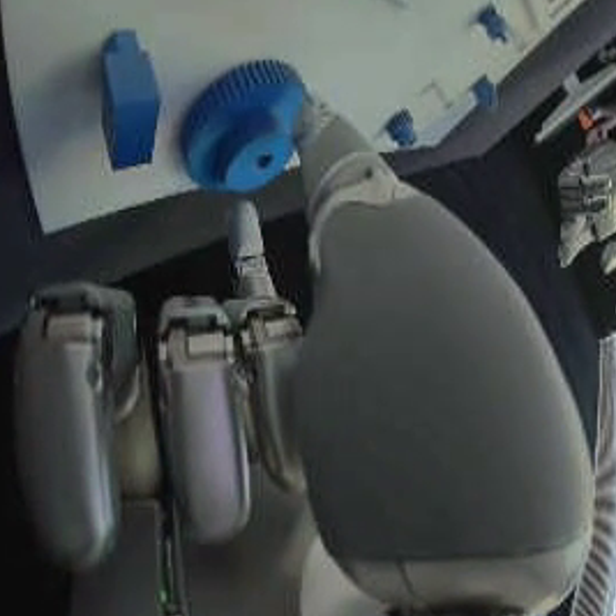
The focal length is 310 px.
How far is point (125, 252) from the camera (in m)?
0.176
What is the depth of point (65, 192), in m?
0.102
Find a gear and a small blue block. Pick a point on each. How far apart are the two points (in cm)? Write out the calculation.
Gear: at (245, 128), depth ≈ 11.6 cm
Small blue block: at (130, 98), depth ≈ 6.4 cm
Gap in the image plane ≈ 1.9 cm
Depth gap = 11.6 - 6.4 = 5.2 cm
Straight-line distance = √(gap in the image plane² + depth gap²) = √(1.9² + 5.2²) = 5.5 cm
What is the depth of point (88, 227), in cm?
13.2
